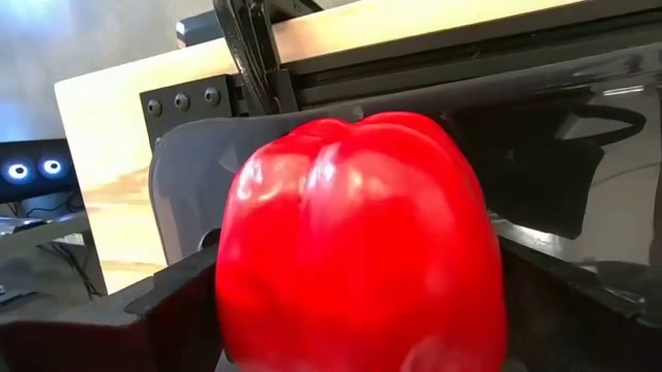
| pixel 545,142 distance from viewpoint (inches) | 5.1 |
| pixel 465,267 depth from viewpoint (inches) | 2.8 |
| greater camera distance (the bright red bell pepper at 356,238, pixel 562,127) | pixel 562,127 |
